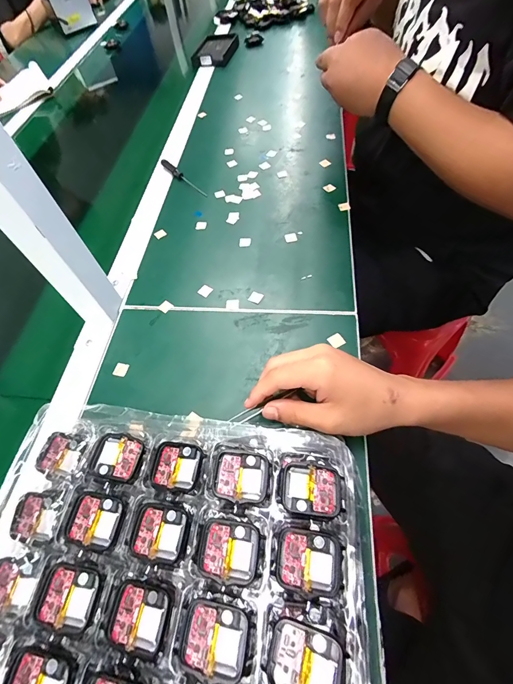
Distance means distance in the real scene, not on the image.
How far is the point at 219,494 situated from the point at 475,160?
0.473 metres

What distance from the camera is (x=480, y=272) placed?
0.577m

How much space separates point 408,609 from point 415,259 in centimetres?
57.9

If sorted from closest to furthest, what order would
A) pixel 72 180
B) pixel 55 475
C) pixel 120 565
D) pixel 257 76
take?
pixel 120 565
pixel 55 475
pixel 257 76
pixel 72 180

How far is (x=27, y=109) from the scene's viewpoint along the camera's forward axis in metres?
0.835

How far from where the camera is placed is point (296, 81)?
0.779 m

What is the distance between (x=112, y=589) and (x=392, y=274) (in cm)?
56.0

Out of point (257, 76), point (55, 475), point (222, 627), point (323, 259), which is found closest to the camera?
point (222, 627)

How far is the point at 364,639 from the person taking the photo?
0.786ft

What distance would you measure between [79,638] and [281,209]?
53.1 cm

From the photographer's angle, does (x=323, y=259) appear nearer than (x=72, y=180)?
Yes

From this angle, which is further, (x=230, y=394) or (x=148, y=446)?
(x=230, y=394)

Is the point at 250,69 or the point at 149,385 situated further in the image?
the point at 250,69

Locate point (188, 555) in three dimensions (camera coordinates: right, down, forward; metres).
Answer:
(-0.051, 0.156, 0.246)

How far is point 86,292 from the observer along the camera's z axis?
0.372 meters

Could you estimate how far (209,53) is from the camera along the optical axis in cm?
82.5

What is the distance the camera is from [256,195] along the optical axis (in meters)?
0.541

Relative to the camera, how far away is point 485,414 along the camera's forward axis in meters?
0.319

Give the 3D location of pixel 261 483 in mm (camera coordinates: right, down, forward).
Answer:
(3, 111, 267)

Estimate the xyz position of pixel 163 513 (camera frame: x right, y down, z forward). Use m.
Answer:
(-0.074, 0.135, 0.264)

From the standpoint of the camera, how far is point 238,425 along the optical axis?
31.1cm

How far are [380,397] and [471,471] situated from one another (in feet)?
0.964

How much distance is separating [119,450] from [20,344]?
0.267 m
